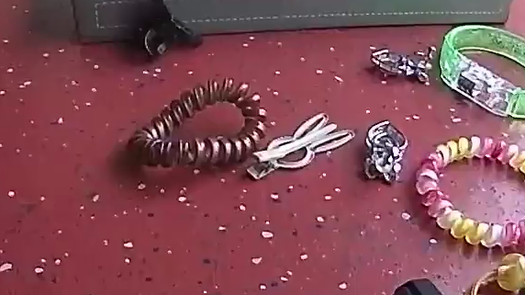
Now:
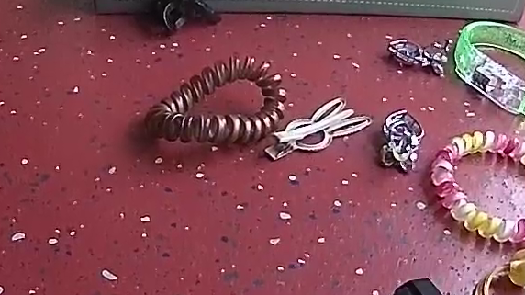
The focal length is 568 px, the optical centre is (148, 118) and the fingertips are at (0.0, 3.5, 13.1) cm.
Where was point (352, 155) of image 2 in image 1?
[335, 170]
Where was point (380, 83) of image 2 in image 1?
[363, 95]
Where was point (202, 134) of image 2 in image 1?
[182, 158]
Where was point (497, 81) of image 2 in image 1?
[482, 84]
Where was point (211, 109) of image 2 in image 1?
[191, 133]
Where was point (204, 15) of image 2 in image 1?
[185, 38]
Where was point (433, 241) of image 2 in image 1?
[419, 250]
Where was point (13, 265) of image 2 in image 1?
[1, 294]
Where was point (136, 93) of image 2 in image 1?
[119, 120]
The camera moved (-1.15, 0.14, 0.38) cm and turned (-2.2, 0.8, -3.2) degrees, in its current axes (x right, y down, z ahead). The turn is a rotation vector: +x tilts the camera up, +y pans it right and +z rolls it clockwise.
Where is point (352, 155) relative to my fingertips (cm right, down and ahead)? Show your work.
Same point in image 1: (335, 170)
Lens distortion: too large to triangulate
Estimated depth ≈ 22.8 cm
Right of the camera ≈ 8.6 cm
Down from the camera ≈ 1.6 cm
Offset = (right, down, depth) - fingertips = (8.6, 1.6, 22.8) - (0.0, 3.5, 13.1) = (8.6, -1.9, 9.7) cm
Is that point where the fingertips would close? no
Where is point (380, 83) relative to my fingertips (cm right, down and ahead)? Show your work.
Same point in image 1: (363, 95)
Lens distortion: too large to triangulate
Estimated depth ≈ 27.0 cm
Right of the camera ≈ 11.7 cm
Down from the camera ≈ -1.8 cm
Offset = (right, down, depth) - fingertips = (11.7, -1.8, 27.0) - (0.0, 3.5, 13.1) = (11.7, -5.3, 13.9) cm
Is that point where the fingertips would close? no
